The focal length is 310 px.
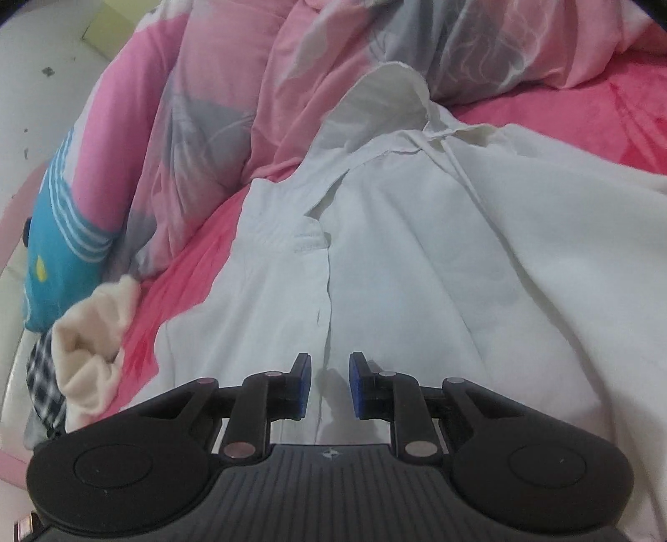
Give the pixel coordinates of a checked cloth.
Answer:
(42, 375)

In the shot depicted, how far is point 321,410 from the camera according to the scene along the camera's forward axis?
0.516ft

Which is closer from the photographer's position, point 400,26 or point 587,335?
point 587,335

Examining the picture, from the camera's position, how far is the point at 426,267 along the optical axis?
0.500ft

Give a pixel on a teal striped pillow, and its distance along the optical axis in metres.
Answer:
(67,233), 0.388 metres

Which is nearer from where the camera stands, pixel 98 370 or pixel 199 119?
pixel 199 119

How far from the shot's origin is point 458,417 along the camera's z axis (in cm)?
6.7

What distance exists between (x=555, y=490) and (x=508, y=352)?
78mm

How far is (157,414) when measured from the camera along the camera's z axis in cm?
6.6

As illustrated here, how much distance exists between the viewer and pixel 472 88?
19.7 cm

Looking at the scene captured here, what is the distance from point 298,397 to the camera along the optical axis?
91mm

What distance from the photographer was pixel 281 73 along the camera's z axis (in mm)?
272

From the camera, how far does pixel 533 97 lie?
0.557ft

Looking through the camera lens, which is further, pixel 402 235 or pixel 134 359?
pixel 134 359

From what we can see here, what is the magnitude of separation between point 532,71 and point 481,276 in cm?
19.3

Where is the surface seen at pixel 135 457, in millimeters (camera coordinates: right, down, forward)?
(-39, 34, 46)

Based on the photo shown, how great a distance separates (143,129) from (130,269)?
23.1 cm

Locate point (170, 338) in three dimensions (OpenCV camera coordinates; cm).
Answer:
(-15.6, 5.4, 27.4)

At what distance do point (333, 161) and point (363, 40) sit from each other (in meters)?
0.115
